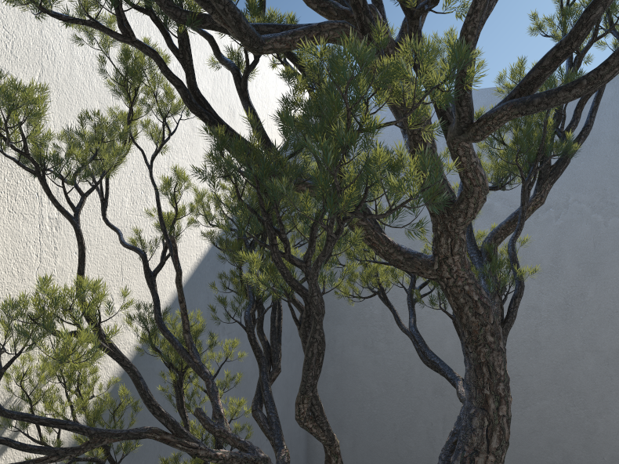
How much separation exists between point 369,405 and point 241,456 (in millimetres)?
3091

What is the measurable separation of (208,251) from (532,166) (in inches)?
85.4

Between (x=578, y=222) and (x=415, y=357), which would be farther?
(x=415, y=357)

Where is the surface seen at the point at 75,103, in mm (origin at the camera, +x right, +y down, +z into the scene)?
(-982, -534, 2983)

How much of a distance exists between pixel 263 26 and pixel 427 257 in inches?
31.9

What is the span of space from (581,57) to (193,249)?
2.21 m

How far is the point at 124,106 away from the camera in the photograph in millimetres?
3290

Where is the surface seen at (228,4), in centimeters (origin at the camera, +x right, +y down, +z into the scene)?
(-16, -43, 138)

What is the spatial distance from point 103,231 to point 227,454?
145cm

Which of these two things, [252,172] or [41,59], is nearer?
[252,172]

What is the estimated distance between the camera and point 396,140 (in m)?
5.15

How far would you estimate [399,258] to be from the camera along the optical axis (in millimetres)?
2024

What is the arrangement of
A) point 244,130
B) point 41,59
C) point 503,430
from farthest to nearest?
point 244,130 → point 41,59 → point 503,430

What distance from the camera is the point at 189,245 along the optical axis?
374 cm

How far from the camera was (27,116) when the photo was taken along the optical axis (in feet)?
5.38

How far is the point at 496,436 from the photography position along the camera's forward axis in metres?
1.85

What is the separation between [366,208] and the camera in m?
2.04

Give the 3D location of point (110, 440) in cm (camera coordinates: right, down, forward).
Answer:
(-54, 56, 183)

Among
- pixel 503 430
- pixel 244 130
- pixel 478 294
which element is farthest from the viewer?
pixel 244 130

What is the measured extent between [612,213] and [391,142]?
160 cm

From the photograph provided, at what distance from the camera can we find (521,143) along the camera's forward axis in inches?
86.6

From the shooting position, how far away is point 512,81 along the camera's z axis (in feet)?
7.73

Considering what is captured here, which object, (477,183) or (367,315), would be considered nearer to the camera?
(477,183)
